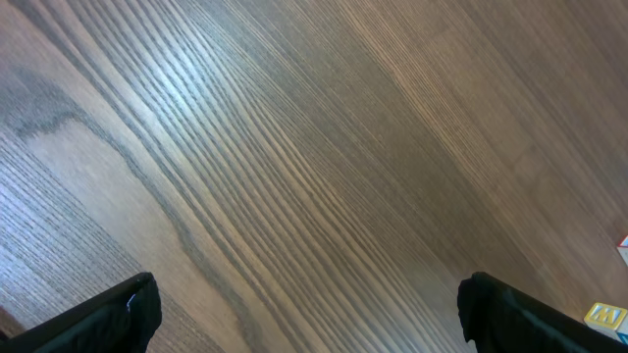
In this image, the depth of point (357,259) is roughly 28.1 centimetres.
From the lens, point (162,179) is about 24.2 centimetres away.
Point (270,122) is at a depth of 27.2 centimetres.
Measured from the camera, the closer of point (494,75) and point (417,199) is point (417,199).
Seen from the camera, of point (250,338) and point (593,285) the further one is point (593,285).
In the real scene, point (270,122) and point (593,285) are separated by 40.7 centimetres, point to point.
